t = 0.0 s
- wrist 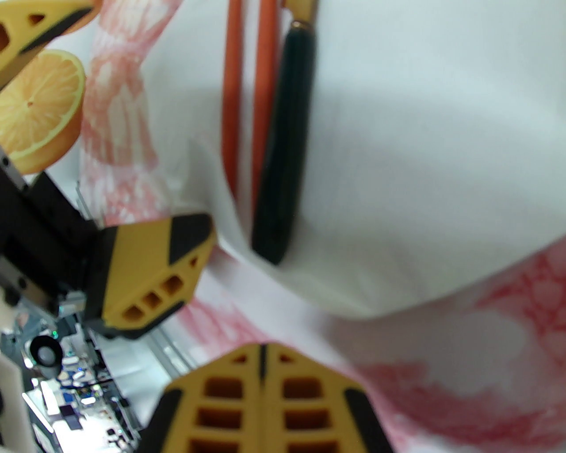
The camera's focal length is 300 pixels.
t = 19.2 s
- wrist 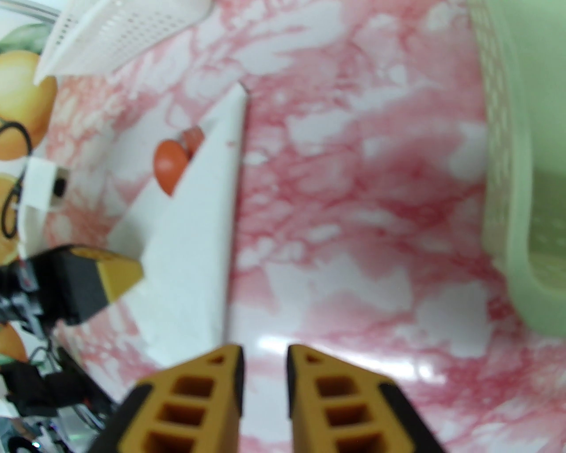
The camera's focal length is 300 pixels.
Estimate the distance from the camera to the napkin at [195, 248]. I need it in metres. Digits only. 0.20
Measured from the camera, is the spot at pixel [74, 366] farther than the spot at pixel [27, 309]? yes
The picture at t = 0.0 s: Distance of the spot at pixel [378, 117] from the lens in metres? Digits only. 0.08
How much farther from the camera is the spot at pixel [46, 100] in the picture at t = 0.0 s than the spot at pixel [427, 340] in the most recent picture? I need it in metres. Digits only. 0.34
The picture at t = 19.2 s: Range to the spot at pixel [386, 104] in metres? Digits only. 0.14
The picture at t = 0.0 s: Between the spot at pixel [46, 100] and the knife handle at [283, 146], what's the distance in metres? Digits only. 0.65
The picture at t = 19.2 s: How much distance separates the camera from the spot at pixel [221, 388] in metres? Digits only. 0.06
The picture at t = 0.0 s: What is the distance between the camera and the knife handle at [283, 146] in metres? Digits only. 0.09
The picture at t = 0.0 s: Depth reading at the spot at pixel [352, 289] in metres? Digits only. 0.09
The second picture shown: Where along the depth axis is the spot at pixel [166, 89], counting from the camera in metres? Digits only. 0.24
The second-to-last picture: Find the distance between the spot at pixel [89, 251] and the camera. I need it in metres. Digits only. 0.14
